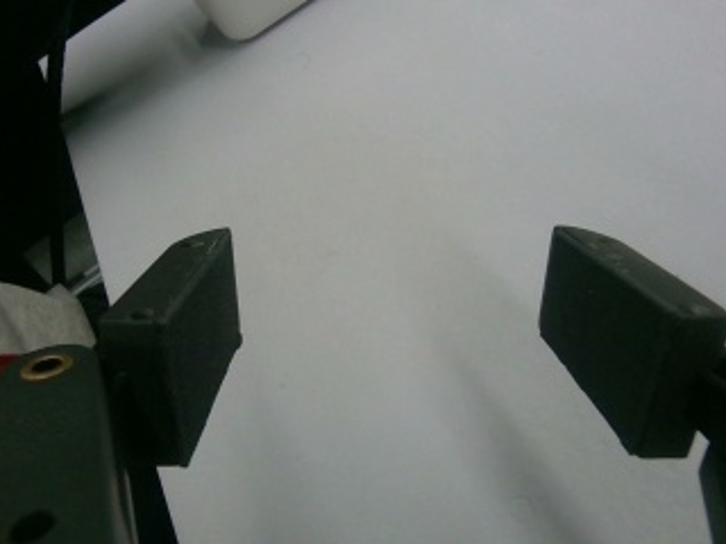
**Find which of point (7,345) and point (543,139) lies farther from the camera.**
Point (7,345).

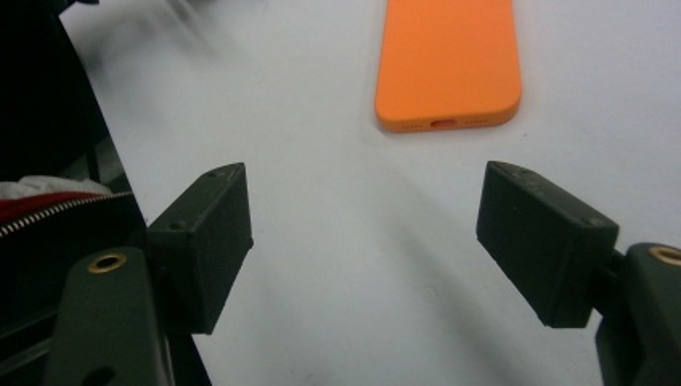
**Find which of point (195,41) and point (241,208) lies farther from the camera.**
Point (195,41).

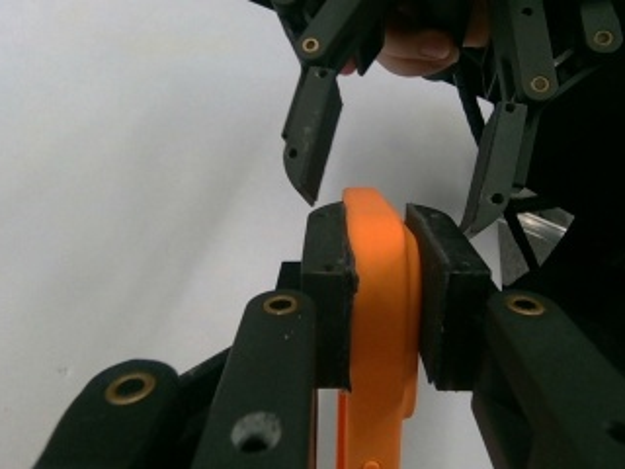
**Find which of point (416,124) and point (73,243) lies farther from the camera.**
Point (416,124).

